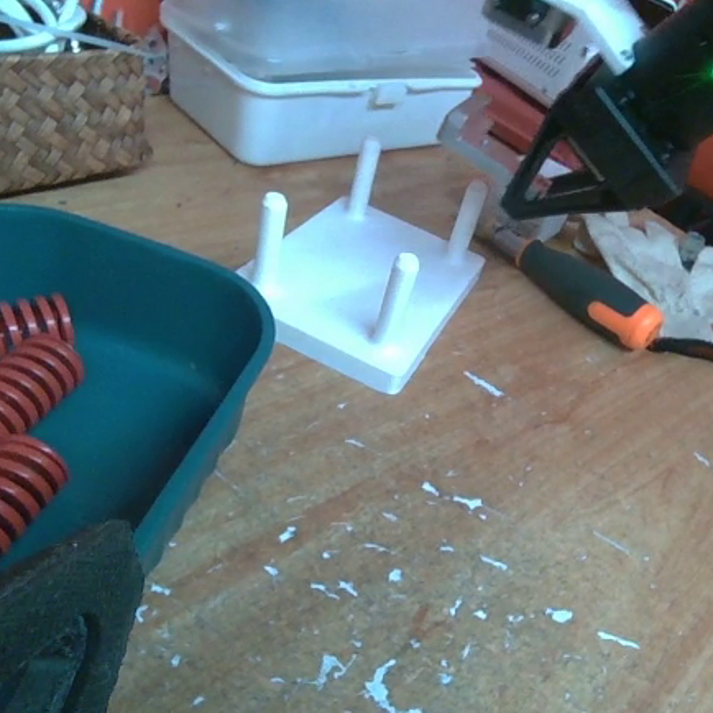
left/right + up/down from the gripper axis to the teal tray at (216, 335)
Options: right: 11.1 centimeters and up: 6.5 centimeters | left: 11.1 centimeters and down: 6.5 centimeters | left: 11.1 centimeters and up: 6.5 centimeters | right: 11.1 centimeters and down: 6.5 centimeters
left: 11.1 centimeters and down: 6.5 centimeters
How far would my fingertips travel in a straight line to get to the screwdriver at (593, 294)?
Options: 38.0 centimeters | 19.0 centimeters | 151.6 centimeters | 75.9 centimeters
38.0 centimeters
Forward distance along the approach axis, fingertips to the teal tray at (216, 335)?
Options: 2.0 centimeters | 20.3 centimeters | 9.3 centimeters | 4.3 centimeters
20.3 centimeters
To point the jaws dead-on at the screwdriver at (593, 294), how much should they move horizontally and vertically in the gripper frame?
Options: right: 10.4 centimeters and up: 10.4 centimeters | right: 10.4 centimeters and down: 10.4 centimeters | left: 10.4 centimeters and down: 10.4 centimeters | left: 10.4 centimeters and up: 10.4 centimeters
right: 10.4 centimeters and down: 10.4 centimeters
